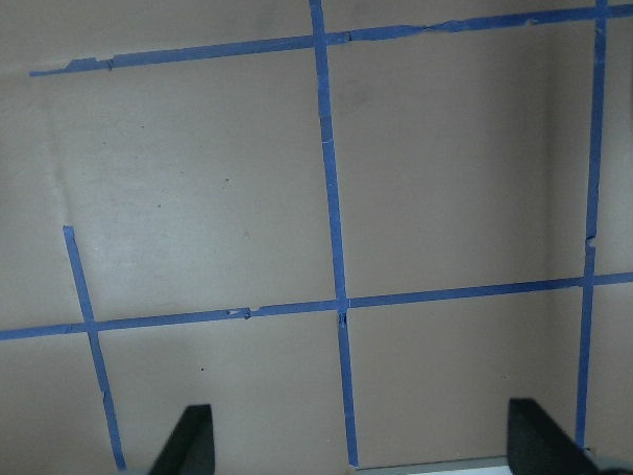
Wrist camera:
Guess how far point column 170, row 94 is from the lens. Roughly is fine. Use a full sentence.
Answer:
In camera coordinates, point column 170, row 94 has a depth of 42 centimetres.
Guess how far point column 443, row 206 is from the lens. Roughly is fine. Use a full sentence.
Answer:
In camera coordinates, point column 443, row 206 has a depth of 44 centimetres.
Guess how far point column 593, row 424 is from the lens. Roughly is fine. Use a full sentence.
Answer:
In camera coordinates, point column 593, row 424 has a depth of 50 centimetres.
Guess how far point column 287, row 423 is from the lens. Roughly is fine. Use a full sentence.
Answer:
In camera coordinates, point column 287, row 423 has a depth of 50 centimetres.
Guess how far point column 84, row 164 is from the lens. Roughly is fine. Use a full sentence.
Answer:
In camera coordinates, point column 84, row 164 has a depth of 43 centimetres.
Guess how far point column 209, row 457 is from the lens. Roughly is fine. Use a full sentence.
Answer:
In camera coordinates, point column 209, row 457 has a depth of 14 centimetres.
